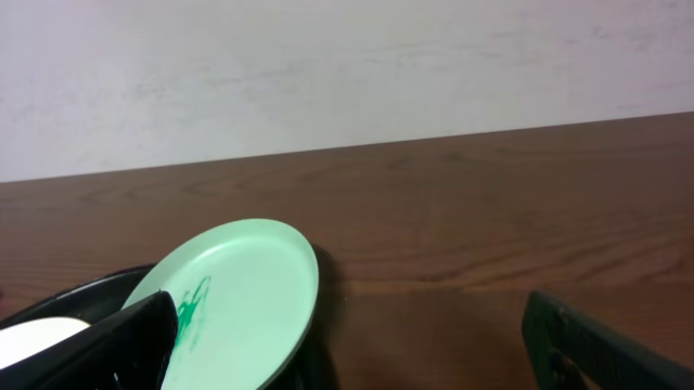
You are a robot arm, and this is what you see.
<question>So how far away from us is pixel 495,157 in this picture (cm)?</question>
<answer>approx. 48.2 centimetres</answer>
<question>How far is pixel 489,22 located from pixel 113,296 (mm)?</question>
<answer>approx. 569 millimetres</answer>
